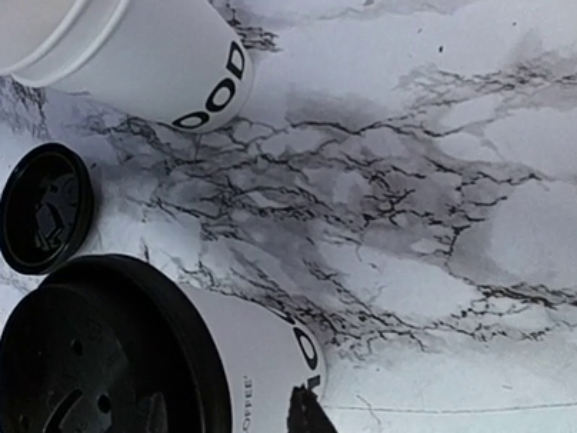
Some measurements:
- From the camera, how far is the open cup at column 112, row 22? No need to be exact.
- 16 cm.
- What distance is pixel column 192, row 143 from the camera at? No need to be exact.
- 27 cm.
- does pixel column 502, row 249 exceed 10 cm in distance from the camera
Reply YES or NO.
- YES.
- Between pixel column 183, row 216 and pixel column 497, row 236, which is further from where the shot was taken?
- Pixel column 183, row 216.
- Who is nearer to the camera, pixel column 70, row 247 or pixel column 326, row 185?
- Pixel column 326, row 185.
